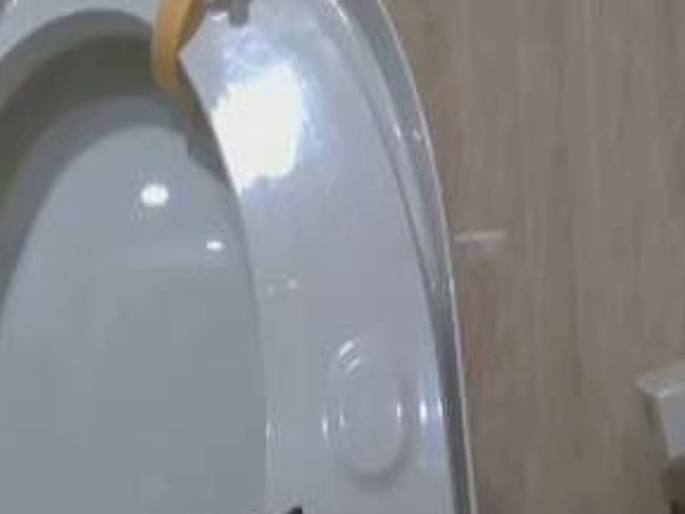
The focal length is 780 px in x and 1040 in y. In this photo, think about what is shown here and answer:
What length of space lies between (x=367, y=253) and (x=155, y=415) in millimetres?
142

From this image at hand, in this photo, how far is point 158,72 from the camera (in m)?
0.427

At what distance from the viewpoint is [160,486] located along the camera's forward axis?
0.409 metres

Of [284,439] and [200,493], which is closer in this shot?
[284,439]

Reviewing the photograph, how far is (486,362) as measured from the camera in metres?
0.611

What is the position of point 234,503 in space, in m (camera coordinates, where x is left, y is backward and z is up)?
(0.052, -0.397, -0.093)

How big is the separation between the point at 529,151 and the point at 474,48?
3.24 inches

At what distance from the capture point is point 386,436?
1.017 feet

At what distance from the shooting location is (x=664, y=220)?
23.62 inches

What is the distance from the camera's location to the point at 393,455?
12.05 inches

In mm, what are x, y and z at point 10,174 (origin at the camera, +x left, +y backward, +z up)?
(176, -453, 33)

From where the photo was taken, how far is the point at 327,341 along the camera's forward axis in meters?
0.337

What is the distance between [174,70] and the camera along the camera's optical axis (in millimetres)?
422

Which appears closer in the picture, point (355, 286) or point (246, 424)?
point (355, 286)

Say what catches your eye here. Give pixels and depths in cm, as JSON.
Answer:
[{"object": "raised lid", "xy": [51, 500], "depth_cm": 41.9}]

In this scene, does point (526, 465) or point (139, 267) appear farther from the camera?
point (526, 465)

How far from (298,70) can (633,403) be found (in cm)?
35.2

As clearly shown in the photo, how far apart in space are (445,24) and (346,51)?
0.284 metres
